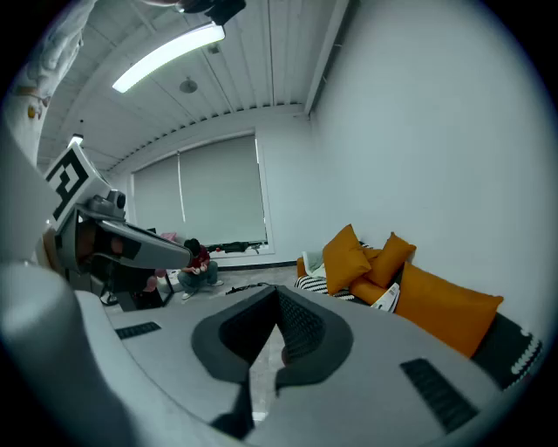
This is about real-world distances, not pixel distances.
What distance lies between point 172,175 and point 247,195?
182.0cm

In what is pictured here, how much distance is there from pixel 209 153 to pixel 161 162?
1318 mm

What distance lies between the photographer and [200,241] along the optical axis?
98.39 inches

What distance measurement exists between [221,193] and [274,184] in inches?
40.65

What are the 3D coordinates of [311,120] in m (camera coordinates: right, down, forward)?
(0.612, -1.814, 1.998)

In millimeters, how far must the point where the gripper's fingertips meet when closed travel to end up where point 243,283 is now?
2098

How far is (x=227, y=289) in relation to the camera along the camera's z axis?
175.9cm

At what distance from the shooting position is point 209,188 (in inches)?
93.00

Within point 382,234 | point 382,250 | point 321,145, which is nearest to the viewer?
point 382,250

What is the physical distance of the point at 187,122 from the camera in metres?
1.941

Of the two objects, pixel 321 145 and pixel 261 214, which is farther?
pixel 261 214

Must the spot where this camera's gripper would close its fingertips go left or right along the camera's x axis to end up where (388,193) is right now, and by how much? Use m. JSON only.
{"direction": "right", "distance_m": 0.834}

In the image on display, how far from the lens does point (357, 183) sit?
1197 millimetres

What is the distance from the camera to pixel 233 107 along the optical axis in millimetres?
1887

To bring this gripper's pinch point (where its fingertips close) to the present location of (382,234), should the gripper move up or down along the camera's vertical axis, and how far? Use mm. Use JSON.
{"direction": "down", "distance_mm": 55}

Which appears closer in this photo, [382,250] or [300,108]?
[382,250]

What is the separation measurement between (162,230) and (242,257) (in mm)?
2077

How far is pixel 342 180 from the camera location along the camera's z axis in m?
1.475

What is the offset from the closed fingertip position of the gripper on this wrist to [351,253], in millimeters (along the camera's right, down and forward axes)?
(550, 184, 773)

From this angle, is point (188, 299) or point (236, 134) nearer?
point (188, 299)

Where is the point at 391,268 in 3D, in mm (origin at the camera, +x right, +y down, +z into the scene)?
(730, 302, 663)

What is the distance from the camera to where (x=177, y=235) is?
2500 millimetres

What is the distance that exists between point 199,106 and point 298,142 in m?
1.852

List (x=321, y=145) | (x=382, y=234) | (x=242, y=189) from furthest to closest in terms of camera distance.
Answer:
(x=242, y=189) → (x=321, y=145) → (x=382, y=234)

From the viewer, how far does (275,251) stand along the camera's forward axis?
232.1 centimetres

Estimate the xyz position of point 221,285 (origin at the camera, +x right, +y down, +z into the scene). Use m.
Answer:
(-0.871, 1.014, 1.864)

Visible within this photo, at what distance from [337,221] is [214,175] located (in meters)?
2.293
